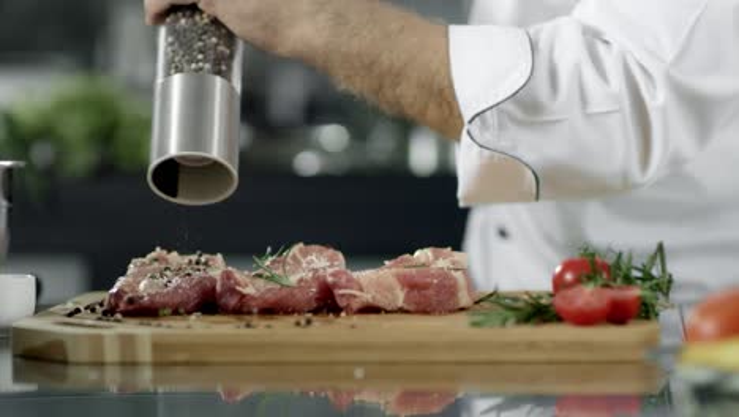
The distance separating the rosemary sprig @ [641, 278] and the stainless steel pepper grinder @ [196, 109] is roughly 0.33 m.
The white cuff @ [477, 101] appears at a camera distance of 1.53 m.
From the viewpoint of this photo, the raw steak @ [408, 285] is 1.51 m away.
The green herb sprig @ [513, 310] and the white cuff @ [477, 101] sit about 0.18 m from each other.
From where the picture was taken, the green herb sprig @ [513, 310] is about 1.43 m away.
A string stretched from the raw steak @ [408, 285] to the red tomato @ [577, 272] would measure 0.12 m.
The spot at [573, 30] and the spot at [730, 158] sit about 0.28 m from each other.
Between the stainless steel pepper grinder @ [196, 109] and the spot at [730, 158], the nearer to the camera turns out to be the stainless steel pepper grinder @ [196, 109].
